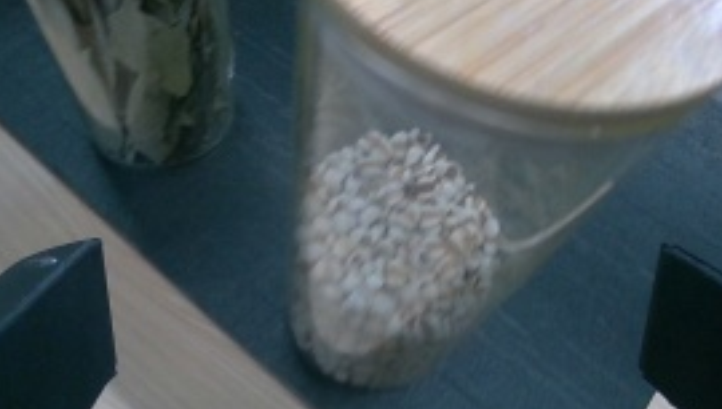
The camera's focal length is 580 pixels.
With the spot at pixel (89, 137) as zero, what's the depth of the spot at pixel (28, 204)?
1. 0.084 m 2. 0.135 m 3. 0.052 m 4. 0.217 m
4
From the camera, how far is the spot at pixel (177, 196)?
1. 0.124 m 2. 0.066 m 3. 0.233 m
3
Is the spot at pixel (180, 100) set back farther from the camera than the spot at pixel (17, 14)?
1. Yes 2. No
2
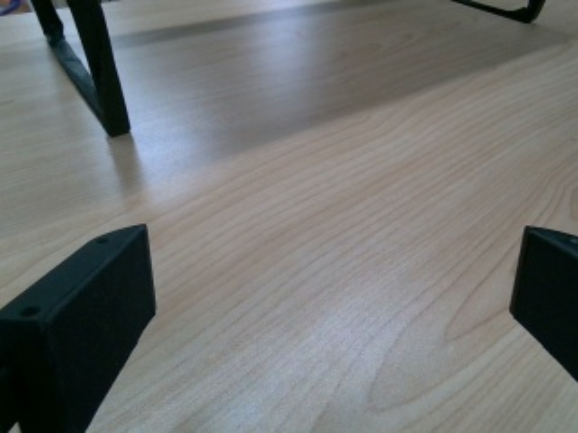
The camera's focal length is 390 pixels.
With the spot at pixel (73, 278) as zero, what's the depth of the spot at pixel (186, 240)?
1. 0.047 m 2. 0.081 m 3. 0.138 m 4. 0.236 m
3
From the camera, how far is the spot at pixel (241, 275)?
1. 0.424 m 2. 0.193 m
2
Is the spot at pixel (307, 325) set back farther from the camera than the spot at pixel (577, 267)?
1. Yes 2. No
1
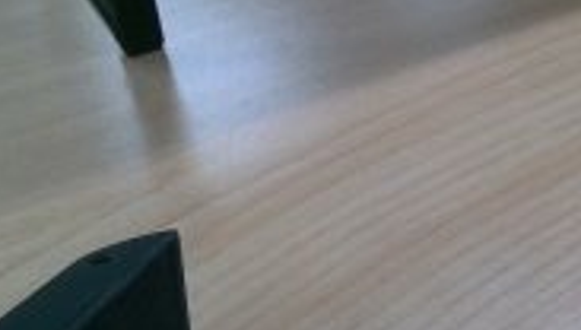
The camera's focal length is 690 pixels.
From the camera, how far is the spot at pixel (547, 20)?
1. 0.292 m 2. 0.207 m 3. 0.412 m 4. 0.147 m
1
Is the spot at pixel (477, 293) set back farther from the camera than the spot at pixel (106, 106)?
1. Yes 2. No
2
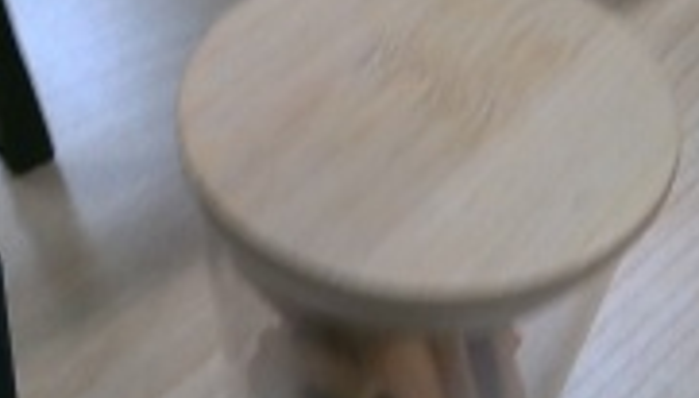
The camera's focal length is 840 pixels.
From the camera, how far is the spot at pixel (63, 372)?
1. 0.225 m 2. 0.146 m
1
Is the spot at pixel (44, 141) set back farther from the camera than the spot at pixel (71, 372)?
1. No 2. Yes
2
